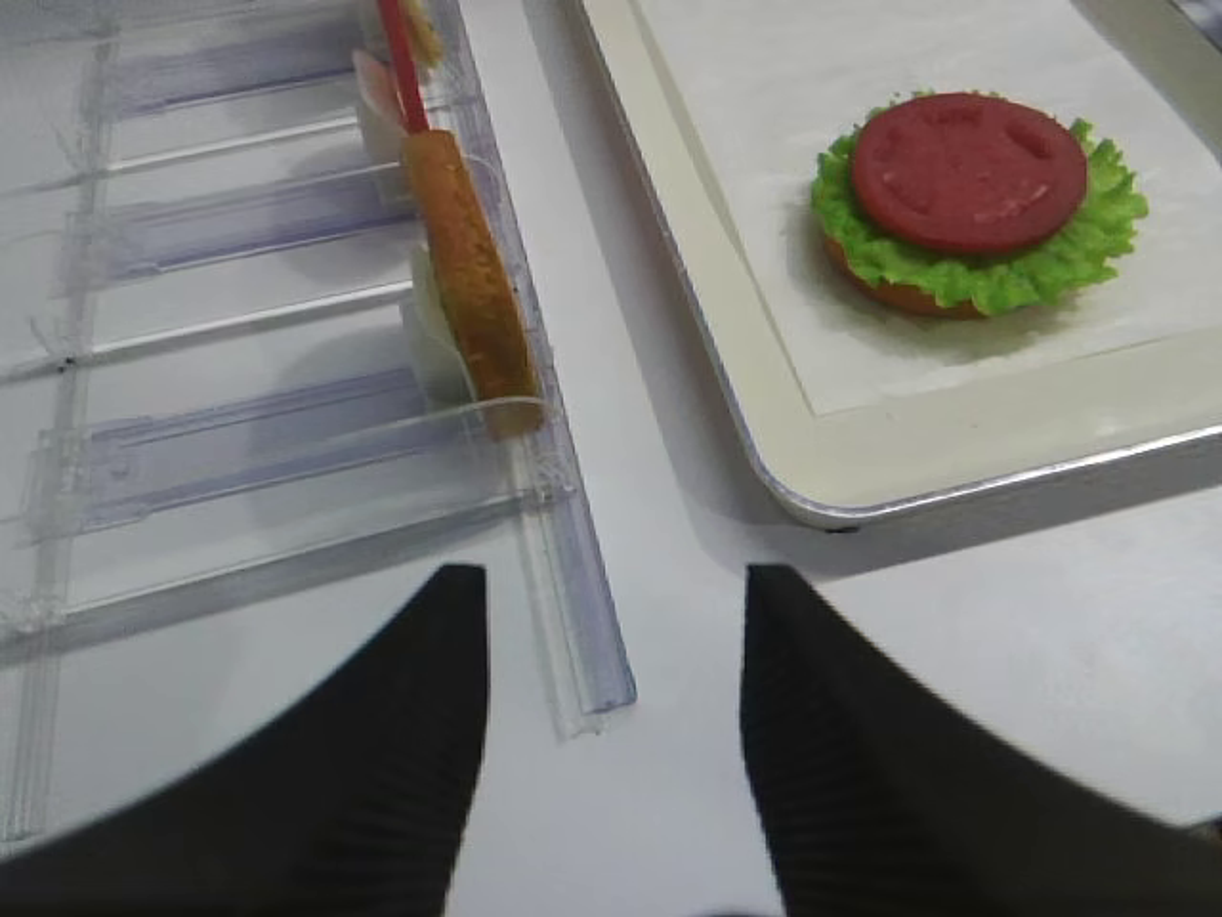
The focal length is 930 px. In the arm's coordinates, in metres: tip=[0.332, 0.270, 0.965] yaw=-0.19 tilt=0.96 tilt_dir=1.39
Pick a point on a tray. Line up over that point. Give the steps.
Tray: pixel (764, 461)
Spot straight below the gripper: (628, 854)
Error right in the image ≈ 0.047 m
Error up in the image ≈ 0.112 m
Image right, in the arm's axes = (cos(yaw), sin(yaw)) = (cos(-0.19), sin(-0.19)) = (0.982, -0.189)
Image up, in the arm's axes = (-sin(yaw), cos(yaw)) = (0.189, 0.982)
Move = error right × image right + error up × image up = 0.047 × (0.982, -0.189) + 0.112 × (0.189, 0.982) = (0.067, 0.101) m
Target = tip + move = (0.332, 0.270) + (0.067, 0.101) = (0.399, 0.371) m
Distance to move = √(0.067² + 0.101²) = 0.121 m
Already lined up (within 0.02 m)? 0.121 ≥ 0.02, so no
